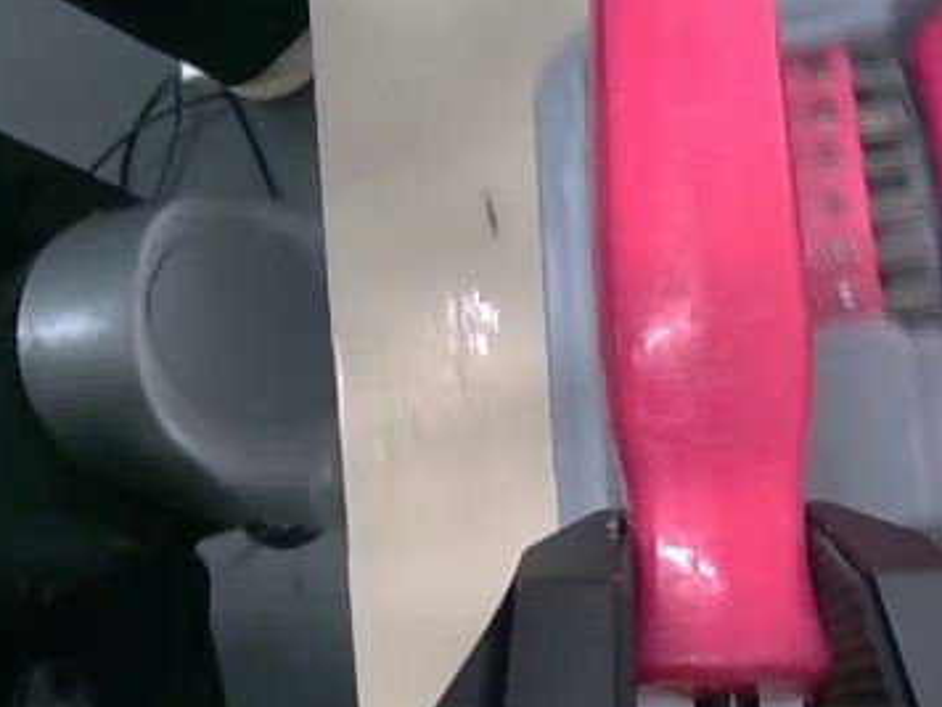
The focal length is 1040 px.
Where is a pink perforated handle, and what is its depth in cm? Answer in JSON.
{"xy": [702, 300], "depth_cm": 9.3}
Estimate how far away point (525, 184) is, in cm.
19.7
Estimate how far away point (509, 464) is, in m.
0.185
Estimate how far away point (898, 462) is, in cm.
15.2
